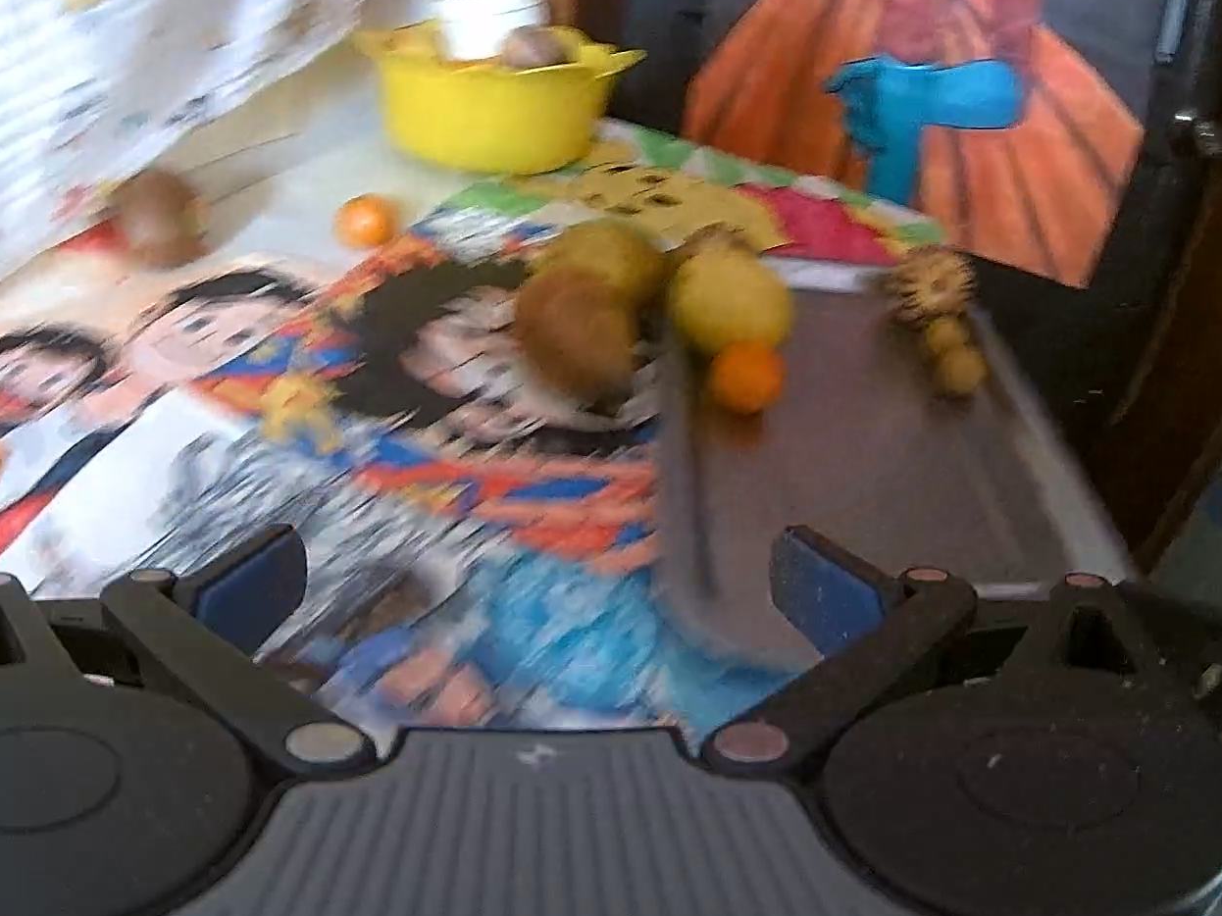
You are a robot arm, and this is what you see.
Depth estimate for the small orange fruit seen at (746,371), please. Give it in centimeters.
31.6 cm from the camera.
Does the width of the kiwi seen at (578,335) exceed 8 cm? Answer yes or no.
No.
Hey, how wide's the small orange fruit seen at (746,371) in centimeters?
Somewhere near 3.5 cm.
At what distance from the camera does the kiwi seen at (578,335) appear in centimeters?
30.0 cm, roughly.
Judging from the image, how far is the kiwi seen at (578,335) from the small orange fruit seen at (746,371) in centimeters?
Approximately 8.0 cm.
